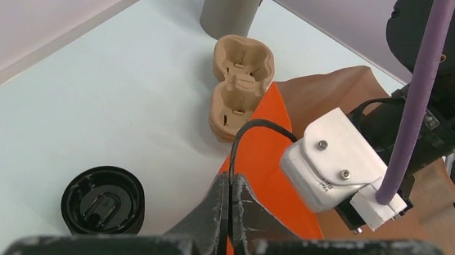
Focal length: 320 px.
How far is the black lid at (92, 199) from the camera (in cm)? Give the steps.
True size ~ 9.0 cm
Opposite edges: (61, 199), (144, 199)
Apparent size = 144 - 61 = 83 px
Distance from the camera = focal length * true size / apparent size = 320 * 9.0 / 83 = 34.7 cm
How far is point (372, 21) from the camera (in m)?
0.765
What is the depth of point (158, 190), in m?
0.456
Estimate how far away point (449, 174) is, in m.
0.640
